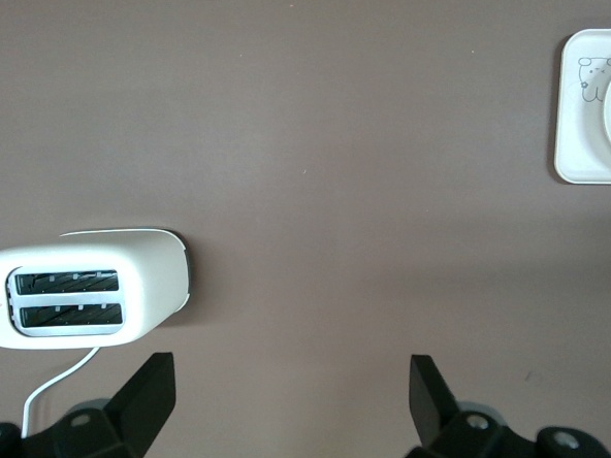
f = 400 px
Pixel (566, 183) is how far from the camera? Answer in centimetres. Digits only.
58.8

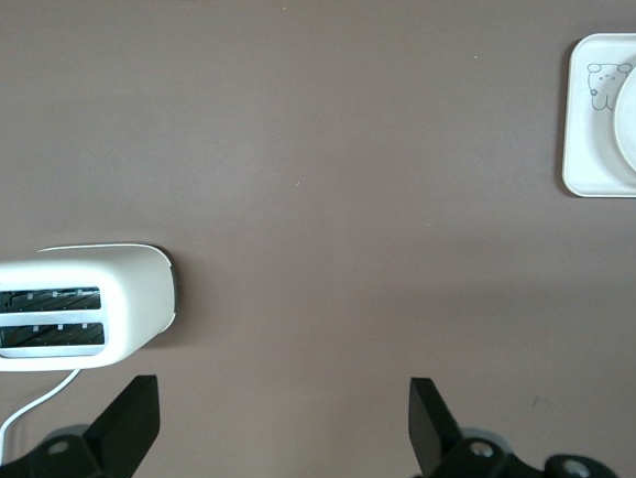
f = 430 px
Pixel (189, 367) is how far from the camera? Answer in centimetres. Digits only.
64.0

